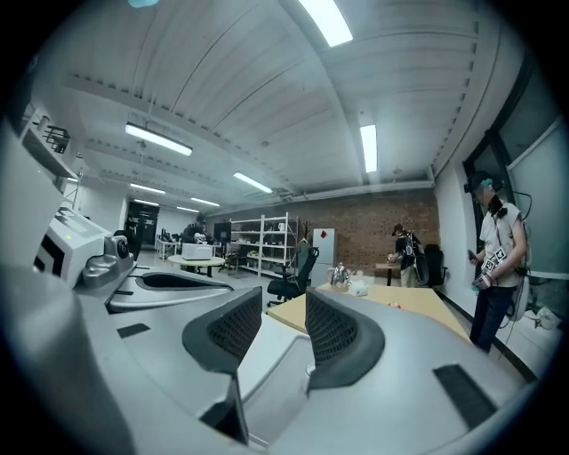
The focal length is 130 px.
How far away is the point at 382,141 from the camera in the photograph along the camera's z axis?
1.771 metres

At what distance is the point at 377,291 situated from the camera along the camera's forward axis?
913 mm

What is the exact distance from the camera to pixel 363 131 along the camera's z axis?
132.0 centimetres

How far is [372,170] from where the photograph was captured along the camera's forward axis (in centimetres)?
212.7

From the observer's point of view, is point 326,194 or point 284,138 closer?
point 284,138

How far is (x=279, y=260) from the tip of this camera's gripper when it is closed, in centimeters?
380.9

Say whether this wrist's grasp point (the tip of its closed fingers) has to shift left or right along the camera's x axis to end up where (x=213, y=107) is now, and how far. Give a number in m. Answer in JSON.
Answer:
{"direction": "left", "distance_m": 0.956}

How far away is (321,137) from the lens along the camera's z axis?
1968 millimetres

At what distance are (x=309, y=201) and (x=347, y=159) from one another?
1872 millimetres

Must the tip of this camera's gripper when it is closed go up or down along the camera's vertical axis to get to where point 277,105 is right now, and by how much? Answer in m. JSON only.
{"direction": "up", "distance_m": 1.599}

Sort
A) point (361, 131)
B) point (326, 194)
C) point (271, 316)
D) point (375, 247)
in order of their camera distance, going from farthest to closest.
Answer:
point (326, 194) → point (375, 247) → point (361, 131) → point (271, 316)

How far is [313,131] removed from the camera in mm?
1851

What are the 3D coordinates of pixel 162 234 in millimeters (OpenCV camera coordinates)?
(-5177, 460, 4555)

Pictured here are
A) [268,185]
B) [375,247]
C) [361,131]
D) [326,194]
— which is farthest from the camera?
[268,185]

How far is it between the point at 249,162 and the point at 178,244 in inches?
188.81

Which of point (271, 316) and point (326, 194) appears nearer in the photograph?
point (271, 316)

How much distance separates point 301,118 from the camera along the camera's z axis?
163.1 cm

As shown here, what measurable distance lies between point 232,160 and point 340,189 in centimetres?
264.9

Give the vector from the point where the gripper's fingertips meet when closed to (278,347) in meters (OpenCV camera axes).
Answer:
(-0.012, 0.398, 0.276)

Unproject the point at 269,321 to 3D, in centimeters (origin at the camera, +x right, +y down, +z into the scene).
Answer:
(-6.8, 47.5, 56.4)

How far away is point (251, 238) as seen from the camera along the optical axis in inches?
193.60

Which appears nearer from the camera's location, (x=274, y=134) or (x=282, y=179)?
(x=274, y=134)

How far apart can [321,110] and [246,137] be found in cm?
129.2

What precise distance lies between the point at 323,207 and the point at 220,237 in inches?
138.35

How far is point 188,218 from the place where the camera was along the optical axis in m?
5.375

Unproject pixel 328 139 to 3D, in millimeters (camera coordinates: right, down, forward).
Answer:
(760, -1423, 2010)

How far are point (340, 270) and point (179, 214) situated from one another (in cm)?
659.0
